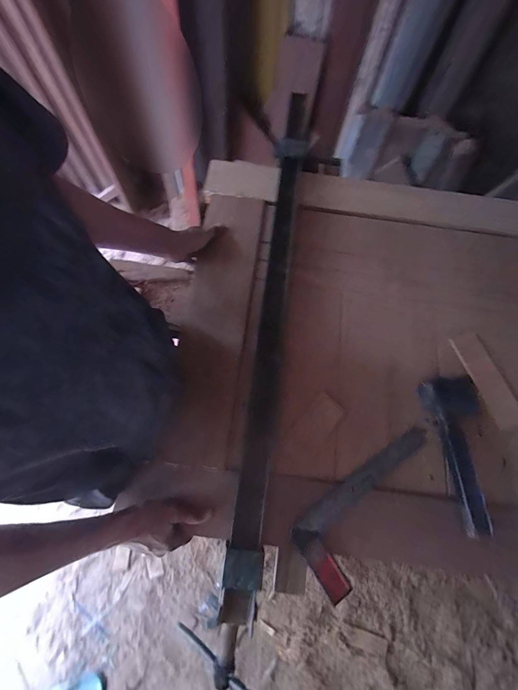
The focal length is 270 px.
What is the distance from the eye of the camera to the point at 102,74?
2.744ft

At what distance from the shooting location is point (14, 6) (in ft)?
2.245

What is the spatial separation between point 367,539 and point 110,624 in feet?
3.828

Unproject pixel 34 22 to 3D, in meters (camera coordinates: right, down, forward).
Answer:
(-0.574, -0.826, 0.697)

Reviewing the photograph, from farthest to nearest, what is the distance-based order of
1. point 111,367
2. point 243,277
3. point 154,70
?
point 154,70 > point 243,277 > point 111,367

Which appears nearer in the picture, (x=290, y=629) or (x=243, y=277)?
(x=243, y=277)

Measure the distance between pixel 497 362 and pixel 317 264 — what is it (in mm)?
415

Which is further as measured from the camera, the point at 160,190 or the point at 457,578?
the point at 160,190

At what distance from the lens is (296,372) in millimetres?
550

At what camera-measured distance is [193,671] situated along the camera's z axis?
38.29 inches

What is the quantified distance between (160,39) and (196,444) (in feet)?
3.375

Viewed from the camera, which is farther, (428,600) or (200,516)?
(428,600)

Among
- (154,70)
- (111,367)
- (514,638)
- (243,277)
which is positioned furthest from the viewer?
(514,638)

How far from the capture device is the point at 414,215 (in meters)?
0.683

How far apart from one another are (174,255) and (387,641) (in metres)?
1.477

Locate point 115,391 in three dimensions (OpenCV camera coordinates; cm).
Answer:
(-15.5, 5.1, 29.4)

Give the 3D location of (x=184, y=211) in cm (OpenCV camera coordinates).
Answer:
(-34.6, -62.3, 127.1)

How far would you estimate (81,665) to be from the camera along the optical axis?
964 millimetres

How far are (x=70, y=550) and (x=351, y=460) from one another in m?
0.436

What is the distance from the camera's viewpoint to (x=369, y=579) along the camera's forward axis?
3.455 ft

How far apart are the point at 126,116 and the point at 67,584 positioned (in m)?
1.700

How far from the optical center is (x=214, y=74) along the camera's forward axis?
825 mm

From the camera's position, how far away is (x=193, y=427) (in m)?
0.500
